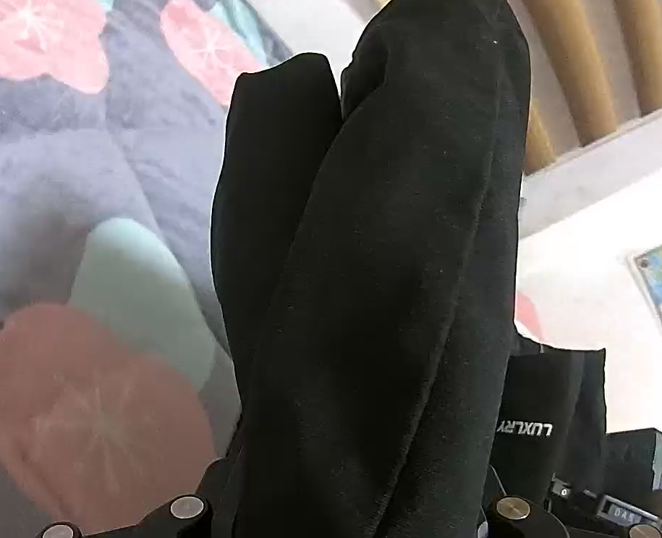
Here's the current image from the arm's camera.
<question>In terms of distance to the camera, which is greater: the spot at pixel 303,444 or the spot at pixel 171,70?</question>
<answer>spot at pixel 171,70</answer>
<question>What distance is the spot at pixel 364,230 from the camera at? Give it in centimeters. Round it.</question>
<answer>9</answer>
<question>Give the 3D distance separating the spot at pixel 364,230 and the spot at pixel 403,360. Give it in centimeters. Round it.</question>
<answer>3</answer>
